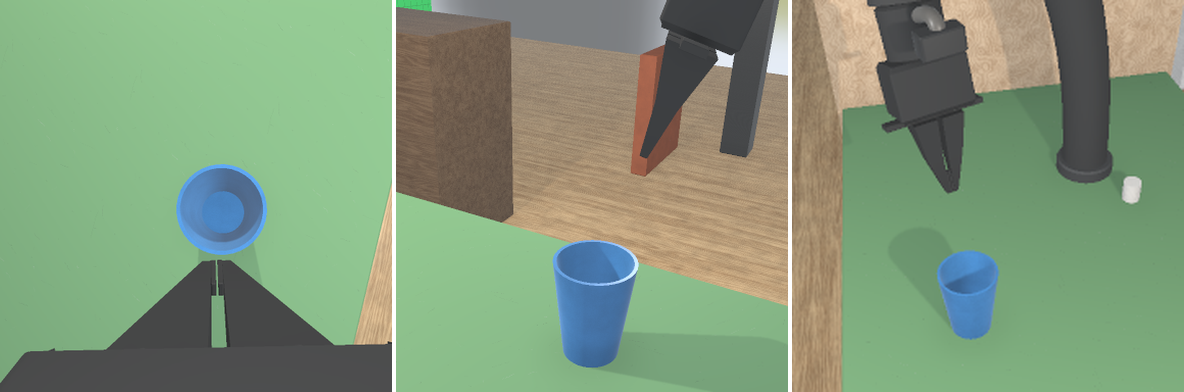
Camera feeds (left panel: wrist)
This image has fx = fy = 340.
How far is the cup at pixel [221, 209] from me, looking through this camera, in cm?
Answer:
Somewhere near 35.3 centimeters.
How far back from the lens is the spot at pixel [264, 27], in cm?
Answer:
Around 36.7 centimeters.
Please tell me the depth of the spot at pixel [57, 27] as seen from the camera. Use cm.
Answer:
I'd say 38.9 centimeters.
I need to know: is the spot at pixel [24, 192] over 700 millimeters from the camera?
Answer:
No.
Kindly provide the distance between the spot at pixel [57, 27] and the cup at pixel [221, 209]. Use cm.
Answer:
Straight line: 27.4 centimeters.
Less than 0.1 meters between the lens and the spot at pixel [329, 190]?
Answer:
No.
